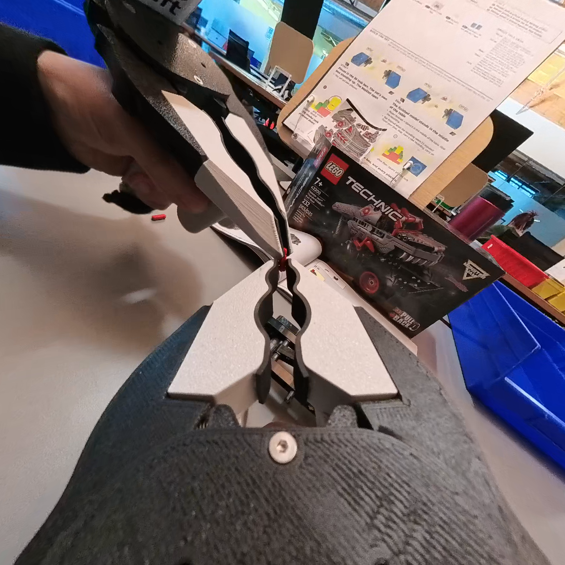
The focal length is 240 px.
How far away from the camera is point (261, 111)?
6.406 ft

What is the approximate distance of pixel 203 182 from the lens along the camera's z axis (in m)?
0.124

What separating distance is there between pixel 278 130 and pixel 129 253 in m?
0.419

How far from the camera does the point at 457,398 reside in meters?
0.304

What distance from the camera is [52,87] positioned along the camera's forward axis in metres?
0.127

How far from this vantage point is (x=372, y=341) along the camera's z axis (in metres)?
0.079

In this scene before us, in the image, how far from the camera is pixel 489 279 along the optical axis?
0.281 meters

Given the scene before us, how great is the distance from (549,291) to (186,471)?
6.535 ft

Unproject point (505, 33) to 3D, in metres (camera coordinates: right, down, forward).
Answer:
(0.379, -0.422, 0.402)

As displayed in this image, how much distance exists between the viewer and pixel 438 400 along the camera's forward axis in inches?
2.45

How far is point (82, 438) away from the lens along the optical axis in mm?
116

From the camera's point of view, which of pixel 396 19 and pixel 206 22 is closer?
pixel 396 19

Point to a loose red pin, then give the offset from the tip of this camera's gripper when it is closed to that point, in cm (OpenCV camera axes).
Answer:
[159, 217], offset (-13.1, -5.5, 10.1)

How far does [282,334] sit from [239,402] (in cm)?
10.6

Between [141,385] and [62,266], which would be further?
[62,266]

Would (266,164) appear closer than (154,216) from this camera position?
Yes

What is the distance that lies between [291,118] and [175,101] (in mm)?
429

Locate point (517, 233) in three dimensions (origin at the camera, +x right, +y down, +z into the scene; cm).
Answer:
(201.3, -41.8, 203.3)
